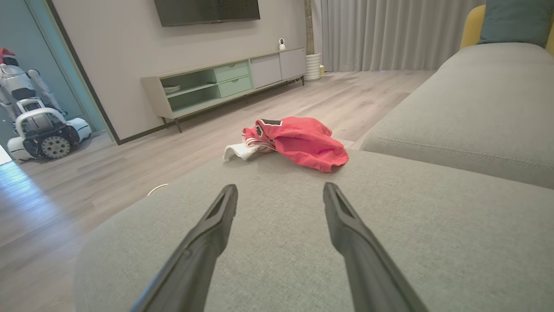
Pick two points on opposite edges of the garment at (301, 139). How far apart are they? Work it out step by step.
Physical span ≈ 18.2 cm
Opposite edges: (255, 122), (348, 157)
Span in the image = √((348 - 255)² + (157 - 122)²) = 99 px
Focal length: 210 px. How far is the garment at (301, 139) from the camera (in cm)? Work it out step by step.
Depth = focal length × physical span / span in the image = 210 × 18.2 / 99 = 38.6 cm
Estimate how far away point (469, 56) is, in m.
1.274
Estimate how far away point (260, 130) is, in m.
0.398
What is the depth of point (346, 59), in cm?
354.3
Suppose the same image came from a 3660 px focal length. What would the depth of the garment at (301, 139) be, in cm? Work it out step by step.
Depth = focal length × physical span / span in the image = 3660 × 18.2 / 99 = 672.8 cm
